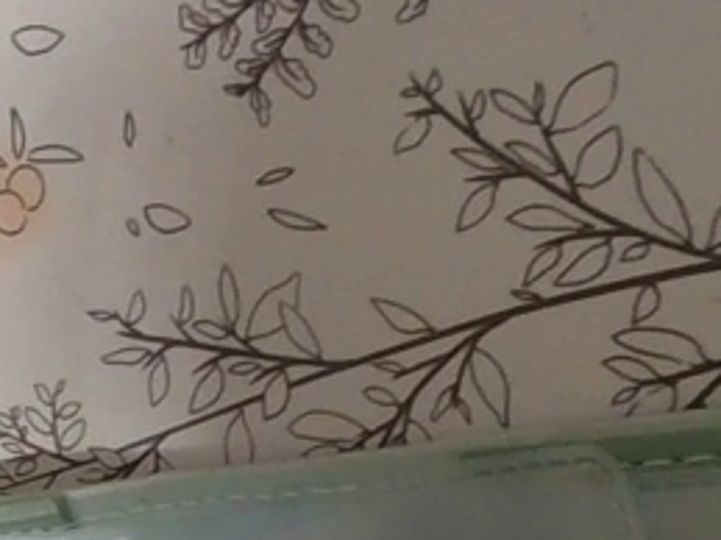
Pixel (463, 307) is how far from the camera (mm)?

roughly 97mm

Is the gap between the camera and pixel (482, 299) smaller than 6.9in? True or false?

true

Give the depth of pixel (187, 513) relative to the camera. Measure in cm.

roughly 11.1cm

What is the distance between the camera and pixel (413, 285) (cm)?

roughly 9.8cm

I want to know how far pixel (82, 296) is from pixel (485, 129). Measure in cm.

roughly 4.6cm

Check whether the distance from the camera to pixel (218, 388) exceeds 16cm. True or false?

false

